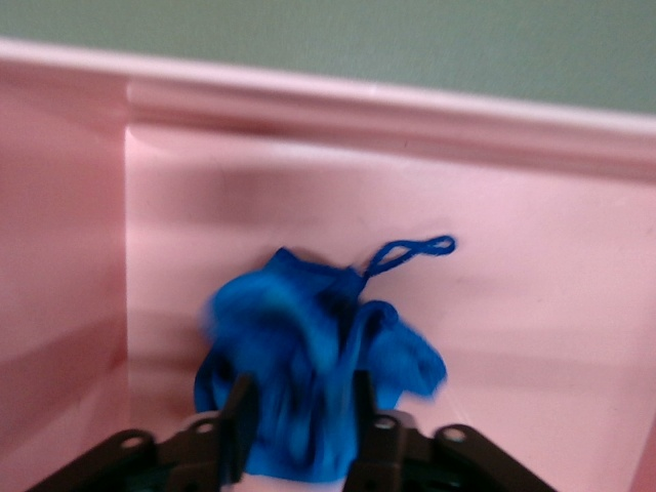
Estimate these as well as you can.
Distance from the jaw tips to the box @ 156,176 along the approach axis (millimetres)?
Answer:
44 mm
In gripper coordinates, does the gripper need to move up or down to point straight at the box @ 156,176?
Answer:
Up
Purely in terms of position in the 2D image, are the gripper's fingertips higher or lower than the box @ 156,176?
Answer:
Lower
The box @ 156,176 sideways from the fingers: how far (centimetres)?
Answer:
Left: 7.5 cm
